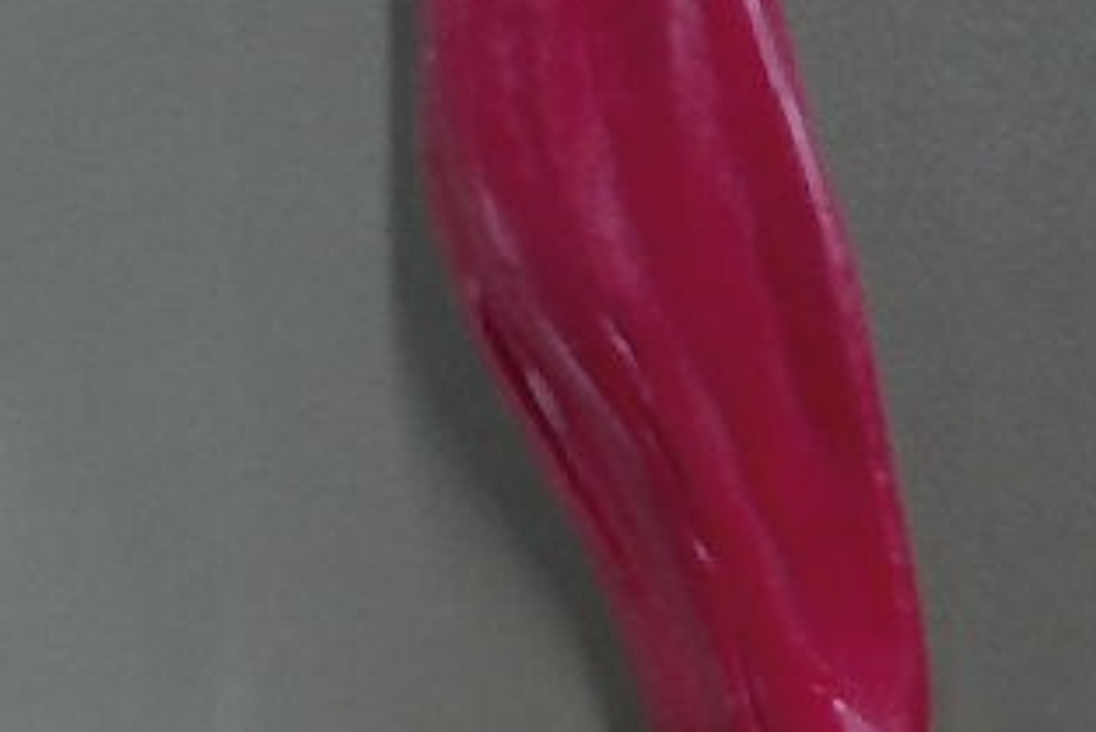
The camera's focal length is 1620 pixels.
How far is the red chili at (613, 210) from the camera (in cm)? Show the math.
Real size ≈ 3.5 cm
Endpoints: (446, 239), (822, 174)
Apparent size = √((822 - 446)² + (239 - 174)²) = 382 px
Distance from the camera = focal length × real size / apparent size = 1620 × 3.5 / 382 = 14.8 cm
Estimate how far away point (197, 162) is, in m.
0.185
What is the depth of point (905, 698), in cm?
16.3
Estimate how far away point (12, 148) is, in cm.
18.7
